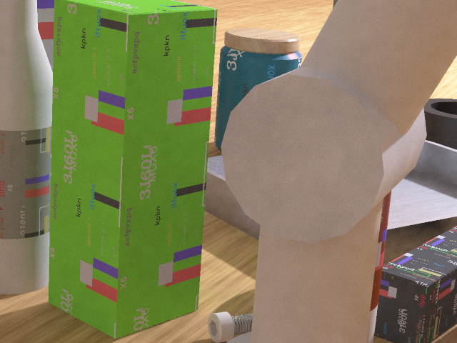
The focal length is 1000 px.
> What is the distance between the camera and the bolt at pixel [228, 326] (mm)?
Around 623 mm.
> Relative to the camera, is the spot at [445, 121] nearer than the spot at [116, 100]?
No.
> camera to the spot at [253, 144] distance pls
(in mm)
Around 467 mm.
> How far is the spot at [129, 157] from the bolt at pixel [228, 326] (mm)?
About 124 mm, straight-line.
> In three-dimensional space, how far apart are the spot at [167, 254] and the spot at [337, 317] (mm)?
Around 175 mm, point to point.
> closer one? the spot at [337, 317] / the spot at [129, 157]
the spot at [337, 317]
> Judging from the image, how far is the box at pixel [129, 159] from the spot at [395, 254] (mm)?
About 264 mm.
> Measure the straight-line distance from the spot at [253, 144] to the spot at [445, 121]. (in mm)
Estimated: 672 mm.
